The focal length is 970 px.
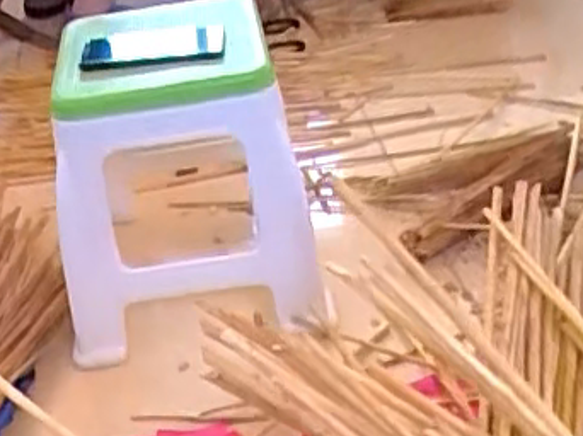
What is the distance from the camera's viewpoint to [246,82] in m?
1.02

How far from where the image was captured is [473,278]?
4.223ft

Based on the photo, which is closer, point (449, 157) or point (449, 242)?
point (449, 242)

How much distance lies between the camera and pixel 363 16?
6.373 ft

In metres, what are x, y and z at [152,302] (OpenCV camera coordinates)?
(-0.167, 0.101, 1.157)

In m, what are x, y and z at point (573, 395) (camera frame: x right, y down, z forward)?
(0.204, 0.129, 0.724)

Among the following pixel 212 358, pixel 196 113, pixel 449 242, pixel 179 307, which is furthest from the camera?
pixel 449 242

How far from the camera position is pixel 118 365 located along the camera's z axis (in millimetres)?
1167

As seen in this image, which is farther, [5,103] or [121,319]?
[5,103]

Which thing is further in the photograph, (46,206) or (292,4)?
(292,4)

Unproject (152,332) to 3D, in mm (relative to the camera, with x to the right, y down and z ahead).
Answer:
(-167, 139, 1162)

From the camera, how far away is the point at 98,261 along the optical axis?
115.2cm

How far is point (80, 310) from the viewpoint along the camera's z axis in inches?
47.05

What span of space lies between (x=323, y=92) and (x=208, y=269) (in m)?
0.65

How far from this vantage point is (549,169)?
1.39 meters

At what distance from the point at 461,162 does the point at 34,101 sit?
777mm

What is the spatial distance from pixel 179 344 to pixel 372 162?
0.55 metres

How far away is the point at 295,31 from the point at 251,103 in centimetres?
100.0

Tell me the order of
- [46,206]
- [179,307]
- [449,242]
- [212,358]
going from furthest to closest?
[46,206]
[449,242]
[179,307]
[212,358]

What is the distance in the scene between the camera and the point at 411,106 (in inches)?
65.51

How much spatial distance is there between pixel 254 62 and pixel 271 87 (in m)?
0.05

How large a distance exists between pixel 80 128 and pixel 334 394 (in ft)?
1.83

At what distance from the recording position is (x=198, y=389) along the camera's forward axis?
1.16 m
